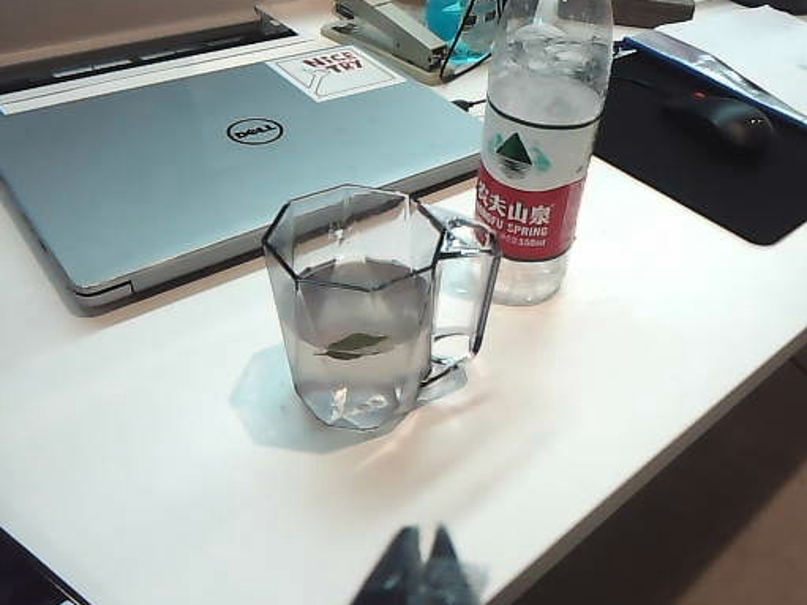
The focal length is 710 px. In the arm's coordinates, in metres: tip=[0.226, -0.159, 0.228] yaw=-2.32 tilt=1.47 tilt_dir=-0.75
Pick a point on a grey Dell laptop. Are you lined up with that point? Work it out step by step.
Grey Dell laptop: at (144, 187)
Where the gripper would land if lowered vertically: below the image
Error right in the image ≈ -0.215 m
Error up in the image ≈ 0.356 m
Image right, in the arm's axes = (cos(yaw), sin(yaw)) = (cos(-2.32), sin(-2.32)) = (-0.681, -0.732)
Image up, in the arm's axes = (-sin(yaw), cos(yaw)) = (0.732, -0.681)
Move = error right × image right + error up × image up = -0.215 × (-0.681, -0.732) + 0.356 × (0.732, -0.681) = (0.407, -0.085) m
New position = tip + move = (0.226, -0.159) + (0.407, -0.085) = (0.633, -0.244) m
Distance to move = √(0.407² + (-0.085)²) = 0.416 m
Lined up (within 0.02 m)? 0.416 ≥ 0.02, so no
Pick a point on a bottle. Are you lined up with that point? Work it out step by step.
Bottle: at (548, 76)
Where the gripper would land if lowered vertically: below the image
Error right in the image ≈ 0.035 m
Error up in the image ≈ 0.295 m
Image right, in the arm's axes = (cos(yaw), sin(yaw)) = (cos(-2.32), sin(-2.32)) = (-0.681, -0.732)
Image up, in the arm's axes = (-sin(yaw), cos(yaw)) = (0.732, -0.681)
Move = error right × image right + error up × image up = 0.035 × (-0.681, -0.732) + 0.295 × (0.732, -0.681) = (0.192, -0.227) m
New position = tip + move = (0.226, -0.159) + (0.192, -0.227) = (0.418, -0.386) m
Distance to move = √(0.192² + (-0.227)²) = 0.297 m
Lined up (within 0.02 m)? 0.297 ≥ 0.02, so no
